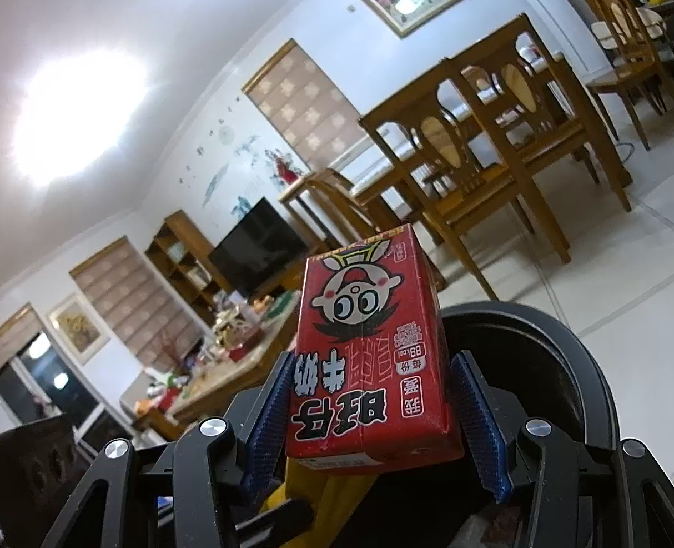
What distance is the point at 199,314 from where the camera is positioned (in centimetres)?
494.2

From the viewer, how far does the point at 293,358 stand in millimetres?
112

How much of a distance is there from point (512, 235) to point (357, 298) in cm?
216.7

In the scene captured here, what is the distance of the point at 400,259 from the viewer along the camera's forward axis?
0.119 meters

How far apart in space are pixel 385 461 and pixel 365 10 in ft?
13.025

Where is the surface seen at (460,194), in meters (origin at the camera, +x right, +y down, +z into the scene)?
(0.555, -0.363, 1.467)

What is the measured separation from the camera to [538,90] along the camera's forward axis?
3.925 feet

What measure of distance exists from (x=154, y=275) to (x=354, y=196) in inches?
155.26

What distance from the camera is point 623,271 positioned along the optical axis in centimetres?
104.4

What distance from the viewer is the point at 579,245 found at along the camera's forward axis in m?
1.388

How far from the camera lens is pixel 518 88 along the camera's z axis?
3.961 feet

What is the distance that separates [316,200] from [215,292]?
84.89 inches

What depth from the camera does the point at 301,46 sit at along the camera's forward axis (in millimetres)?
3217

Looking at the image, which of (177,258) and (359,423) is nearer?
(359,423)

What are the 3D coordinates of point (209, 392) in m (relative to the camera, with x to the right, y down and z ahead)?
(-0.924, 0.829, 2.231)

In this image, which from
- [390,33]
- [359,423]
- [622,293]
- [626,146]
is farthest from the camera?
[390,33]

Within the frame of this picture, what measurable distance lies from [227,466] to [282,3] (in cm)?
425.9

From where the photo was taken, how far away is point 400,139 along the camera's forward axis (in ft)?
11.148

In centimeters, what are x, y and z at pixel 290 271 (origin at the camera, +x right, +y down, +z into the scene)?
(-52.1, -2.8, 381.0)

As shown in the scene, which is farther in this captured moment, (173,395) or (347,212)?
(173,395)

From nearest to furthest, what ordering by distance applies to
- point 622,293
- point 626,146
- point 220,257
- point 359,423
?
point 359,423 < point 622,293 < point 626,146 < point 220,257

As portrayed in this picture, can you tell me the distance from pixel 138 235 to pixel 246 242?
7.126 feet
